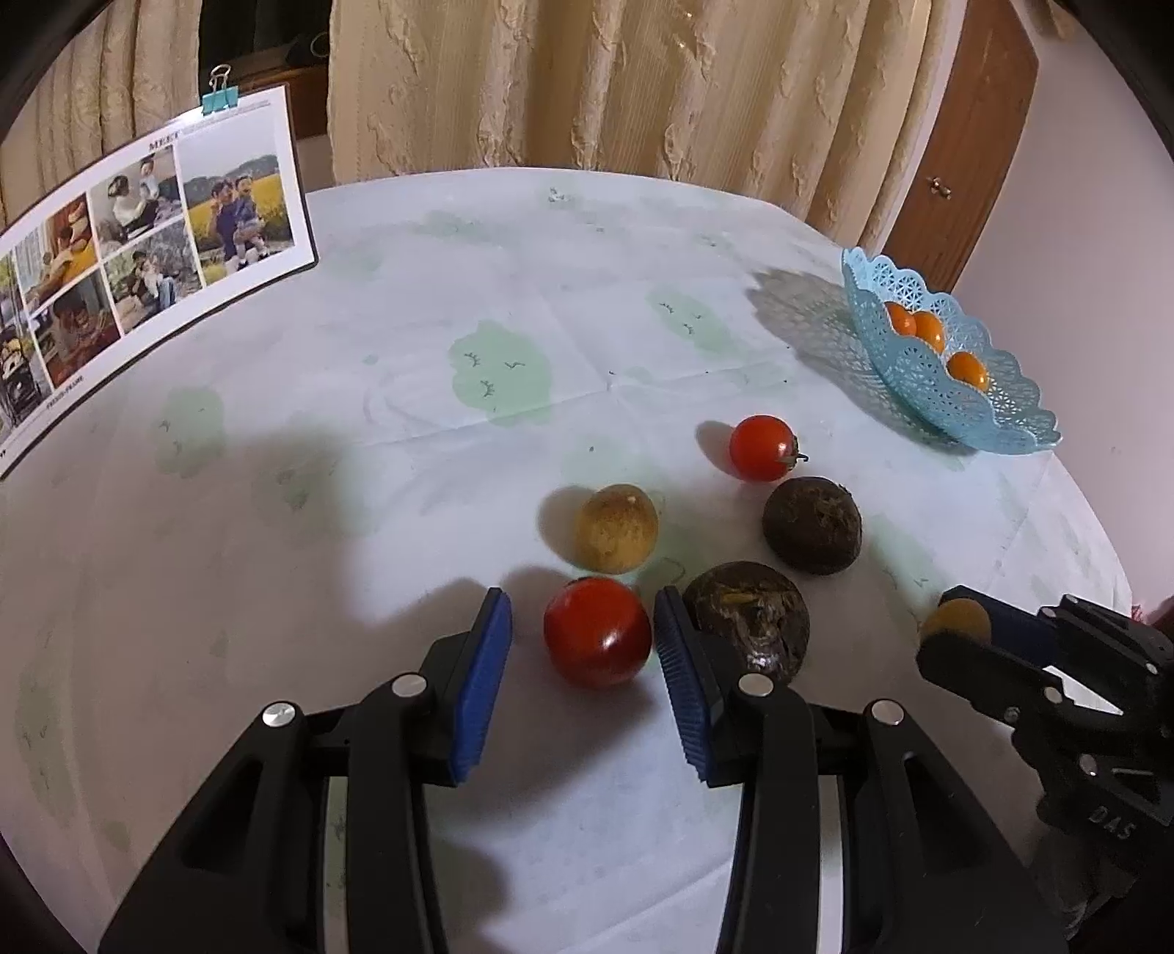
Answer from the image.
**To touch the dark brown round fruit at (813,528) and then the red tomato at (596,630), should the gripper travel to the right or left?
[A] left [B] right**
A

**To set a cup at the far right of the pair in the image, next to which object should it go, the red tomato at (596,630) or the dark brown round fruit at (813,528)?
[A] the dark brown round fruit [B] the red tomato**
A

